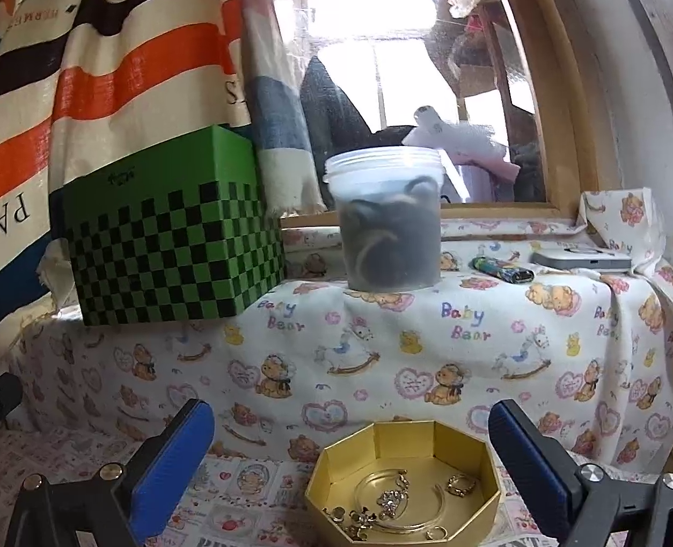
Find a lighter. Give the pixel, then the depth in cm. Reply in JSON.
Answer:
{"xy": [500, 269], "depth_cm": 24.4}

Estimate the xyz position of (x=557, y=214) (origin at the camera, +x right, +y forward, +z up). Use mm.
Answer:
(272, 339, 80)

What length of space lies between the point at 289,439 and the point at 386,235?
0.185 m

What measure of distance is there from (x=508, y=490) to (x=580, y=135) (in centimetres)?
40.3

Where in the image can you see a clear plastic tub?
(386, 224)

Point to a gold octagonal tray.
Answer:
[475, 513]

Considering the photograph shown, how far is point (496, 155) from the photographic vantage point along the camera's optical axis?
0.385 meters

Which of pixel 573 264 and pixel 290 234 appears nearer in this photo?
pixel 573 264

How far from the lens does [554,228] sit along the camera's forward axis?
30.2 centimetres

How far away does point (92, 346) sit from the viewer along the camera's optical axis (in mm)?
269

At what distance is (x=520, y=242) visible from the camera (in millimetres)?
306

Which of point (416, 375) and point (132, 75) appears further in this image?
point (132, 75)

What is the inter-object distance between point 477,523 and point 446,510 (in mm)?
49

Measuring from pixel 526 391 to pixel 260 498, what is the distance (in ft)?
0.742

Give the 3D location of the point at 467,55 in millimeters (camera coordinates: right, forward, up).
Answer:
(203, 419, 362)

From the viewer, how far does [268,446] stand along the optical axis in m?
0.258

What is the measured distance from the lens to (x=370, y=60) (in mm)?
495

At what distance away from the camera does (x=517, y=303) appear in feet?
0.676

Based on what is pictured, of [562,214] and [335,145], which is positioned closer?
[562,214]

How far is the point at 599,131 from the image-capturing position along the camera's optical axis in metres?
0.273
